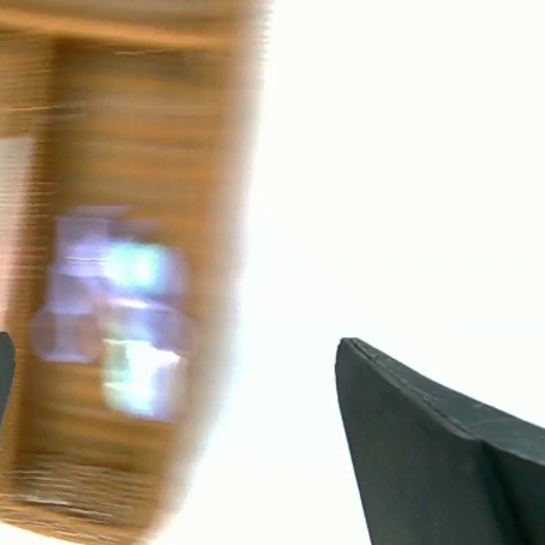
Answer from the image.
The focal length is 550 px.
Prompt: If the camera turned away from the purple curler near <113, 304> by mistake, from which edge of the view would the purple curler near <113, 304> leave, right or left?
Response: left

Prompt: After a left-right mirror of this image, would the purple curler near <113, 304> sit in the right or left half?
Response: right

